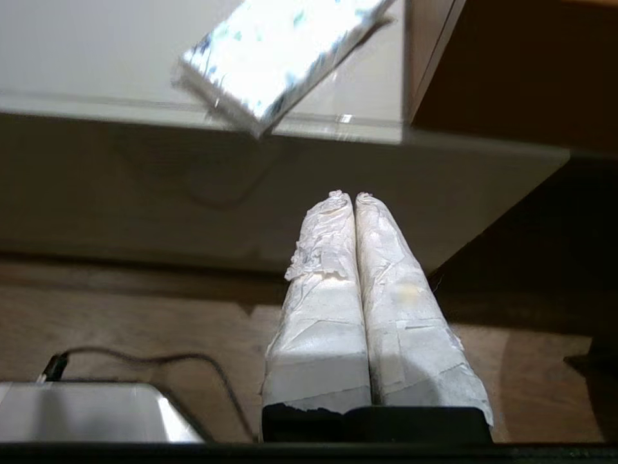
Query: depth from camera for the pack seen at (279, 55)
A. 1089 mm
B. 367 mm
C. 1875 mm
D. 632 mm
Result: B
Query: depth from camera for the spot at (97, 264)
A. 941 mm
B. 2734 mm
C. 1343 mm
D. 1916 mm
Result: A
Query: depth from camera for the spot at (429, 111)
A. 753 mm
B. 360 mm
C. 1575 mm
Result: B
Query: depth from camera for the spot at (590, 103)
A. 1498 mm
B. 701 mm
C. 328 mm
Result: C
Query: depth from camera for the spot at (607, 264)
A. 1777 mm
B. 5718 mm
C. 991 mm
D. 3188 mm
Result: C
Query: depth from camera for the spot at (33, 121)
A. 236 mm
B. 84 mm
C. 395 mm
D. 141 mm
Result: C
